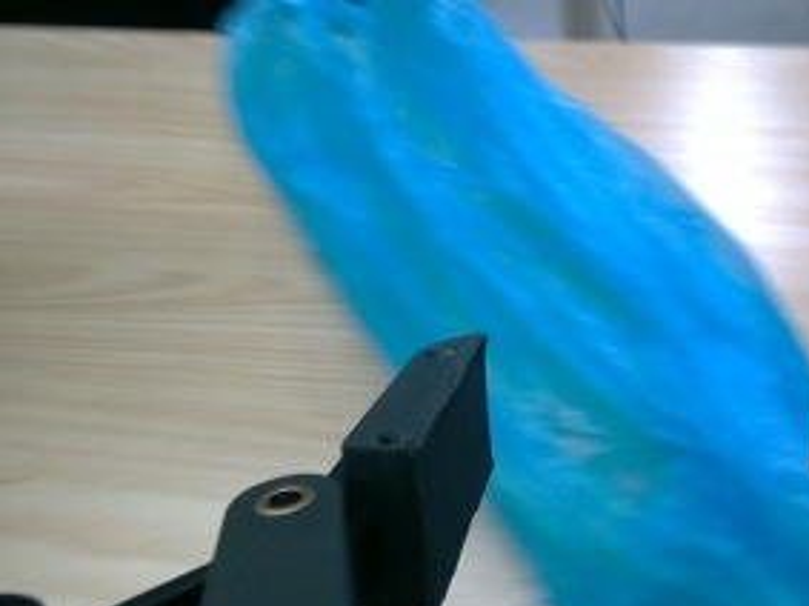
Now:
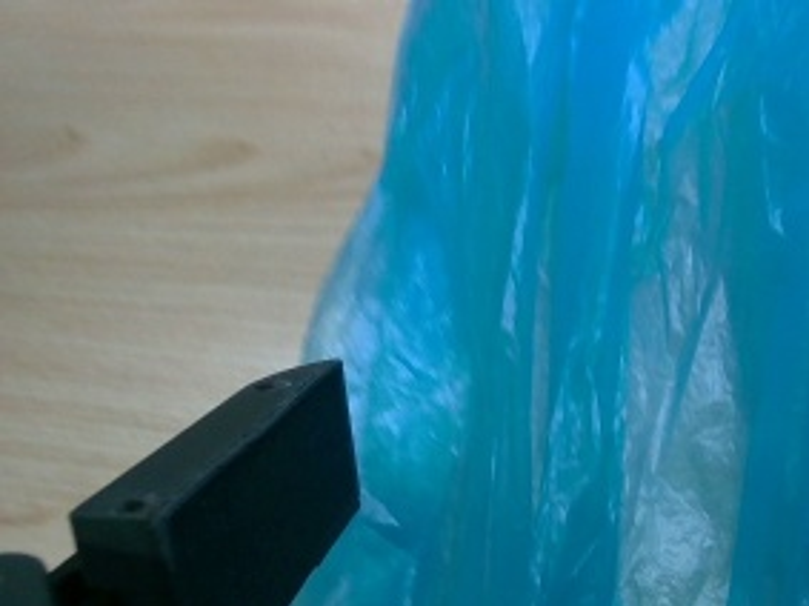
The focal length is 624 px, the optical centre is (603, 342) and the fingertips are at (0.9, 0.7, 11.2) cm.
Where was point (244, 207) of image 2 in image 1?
[190, 309]
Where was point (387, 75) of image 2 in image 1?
[284, 234]
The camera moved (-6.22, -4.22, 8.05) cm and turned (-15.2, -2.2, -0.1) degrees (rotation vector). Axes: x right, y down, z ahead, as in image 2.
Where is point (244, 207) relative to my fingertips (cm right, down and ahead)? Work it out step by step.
Match in image 1: (190, 309)
Lens distortion: small
Without the rotation = (190, 309) rotated by (15.2, 2.2, 0.1) degrees = (204, 139)
Parallax in y = 139 - 207 = -68 px
Pixels from centre = 139 - 342 = -203 px
Depth = (focal length × move down - pixels from centre × move ahead) / parallax = (624 × (-4.22) - (-203) × 8.05) / (-68) = (-2633.28 - (-1634.15)) / (-68) = -999.13 / (-68) = 14.7 cm
Right of the camera = (x - centre x) × depth / focal length = (244 - 603) × 14.7 / 624 = -8.5 cm
Down from the camera = (y - centre y) × depth / focal length = (207 - 342) × 14.7 / 624 = -3.2 cm
From the fingertips = (right, down, depth) - fingertips = (-8.5, -3.2, 14.7) - (0.9, 0.7, 11.2) = (-9.4, -3.9, 3.5) cm
Between the fingers? no
